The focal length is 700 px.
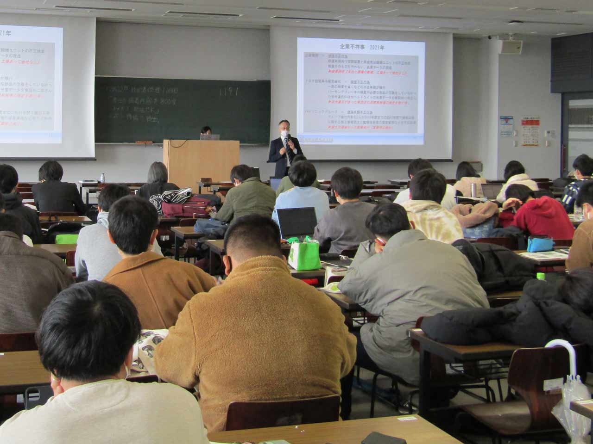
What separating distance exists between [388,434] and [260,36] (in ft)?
33.8

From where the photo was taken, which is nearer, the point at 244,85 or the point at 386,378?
the point at 386,378

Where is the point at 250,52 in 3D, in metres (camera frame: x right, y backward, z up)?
(-0.75, -11.41, 2.79)

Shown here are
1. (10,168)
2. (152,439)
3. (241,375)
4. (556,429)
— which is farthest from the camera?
(10,168)

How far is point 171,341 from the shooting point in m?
1.97

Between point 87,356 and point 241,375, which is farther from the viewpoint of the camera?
point 241,375

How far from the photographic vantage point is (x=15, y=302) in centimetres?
278

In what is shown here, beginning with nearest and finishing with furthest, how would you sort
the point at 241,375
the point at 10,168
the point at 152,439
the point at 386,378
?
the point at 152,439, the point at 241,375, the point at 386,378, the point at 10,168

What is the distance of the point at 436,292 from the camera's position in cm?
307

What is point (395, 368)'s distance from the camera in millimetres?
3217

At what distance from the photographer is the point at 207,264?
6.06 m

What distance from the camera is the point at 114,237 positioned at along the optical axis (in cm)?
279

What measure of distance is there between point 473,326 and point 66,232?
3.76 metres

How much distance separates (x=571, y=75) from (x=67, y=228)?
10.1m

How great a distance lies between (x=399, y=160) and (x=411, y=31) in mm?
2191

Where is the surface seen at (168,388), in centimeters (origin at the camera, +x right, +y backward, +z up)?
(-24, -130, -31)

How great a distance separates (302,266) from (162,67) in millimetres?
7813

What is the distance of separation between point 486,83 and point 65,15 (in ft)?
24.2

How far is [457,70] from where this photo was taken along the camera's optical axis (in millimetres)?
12555

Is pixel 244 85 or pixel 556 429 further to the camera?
pixel 244 85

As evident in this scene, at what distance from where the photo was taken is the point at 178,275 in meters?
2.62

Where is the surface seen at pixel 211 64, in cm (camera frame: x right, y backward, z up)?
(-137, -1124, 256)

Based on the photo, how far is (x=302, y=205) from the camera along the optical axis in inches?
217
